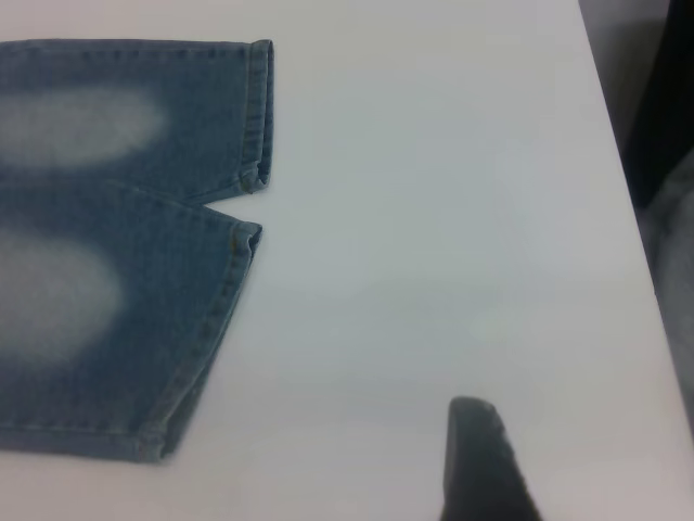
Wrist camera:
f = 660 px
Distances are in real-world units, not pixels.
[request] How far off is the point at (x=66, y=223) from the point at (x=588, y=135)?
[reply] Looks like 41.2 centimetres.
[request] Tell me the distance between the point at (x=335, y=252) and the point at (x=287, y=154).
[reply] Close to 10.4 centimetres.
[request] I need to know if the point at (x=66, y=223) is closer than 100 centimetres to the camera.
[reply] yes
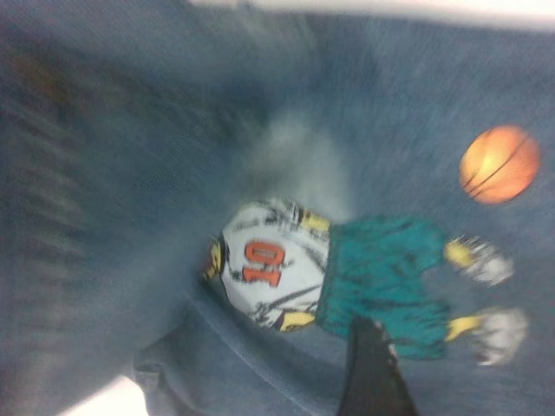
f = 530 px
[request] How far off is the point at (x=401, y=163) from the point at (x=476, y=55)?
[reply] Looks like 5.3 centimetres.
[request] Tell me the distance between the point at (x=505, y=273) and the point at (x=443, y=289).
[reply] Close to 2.6 centimetres.
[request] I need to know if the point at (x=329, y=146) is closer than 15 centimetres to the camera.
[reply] no
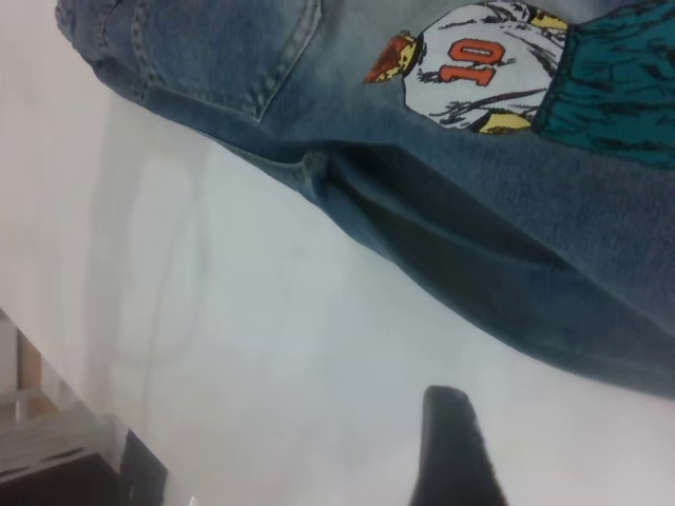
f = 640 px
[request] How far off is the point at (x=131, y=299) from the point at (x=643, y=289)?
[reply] Looks like 40.7 centimetres.
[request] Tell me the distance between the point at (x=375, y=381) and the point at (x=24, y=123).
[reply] Close to 47.9 centimetres.
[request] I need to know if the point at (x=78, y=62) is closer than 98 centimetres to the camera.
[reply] yes
